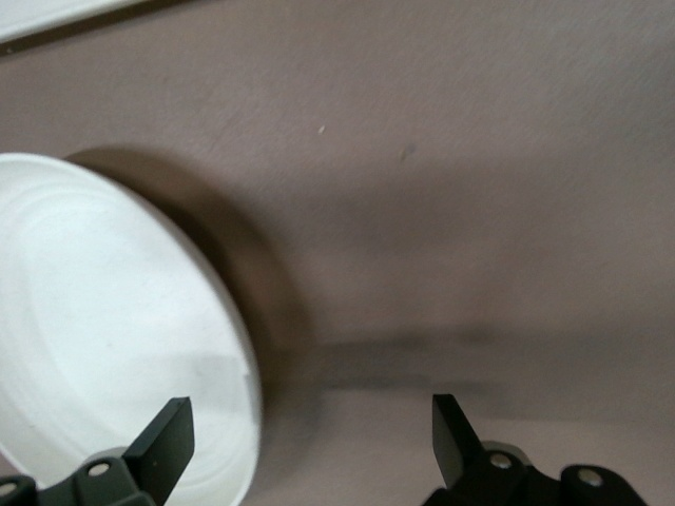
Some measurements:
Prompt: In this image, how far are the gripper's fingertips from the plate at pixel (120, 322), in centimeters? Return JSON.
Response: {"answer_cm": 11.2}

